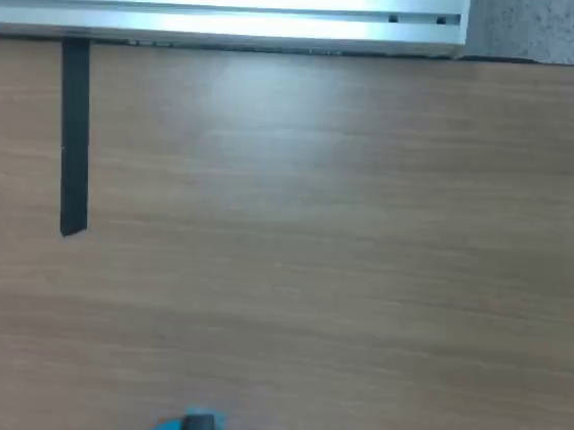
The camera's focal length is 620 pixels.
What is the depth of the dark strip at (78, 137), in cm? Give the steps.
Actual size ≈ 2.2 cm
Opposite edges: (62, 137), (89, 137)
Apparent size = 89 - 62 = 27 px
Depth = focal length · actual size / apparent size = 620 · 2.2 / 27 = 50.5 cm
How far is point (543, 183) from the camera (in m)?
0.455
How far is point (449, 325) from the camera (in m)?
0.479
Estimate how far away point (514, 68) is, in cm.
44.9
